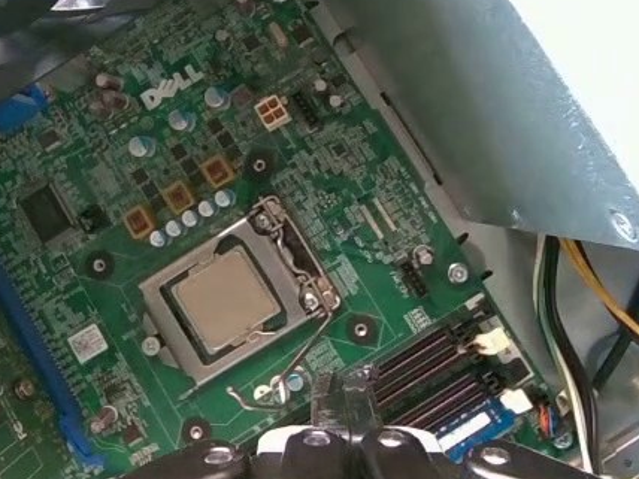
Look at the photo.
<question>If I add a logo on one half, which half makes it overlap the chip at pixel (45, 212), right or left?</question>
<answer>left</answer>
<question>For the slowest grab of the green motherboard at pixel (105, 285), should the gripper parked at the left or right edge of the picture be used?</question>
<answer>right</answer>
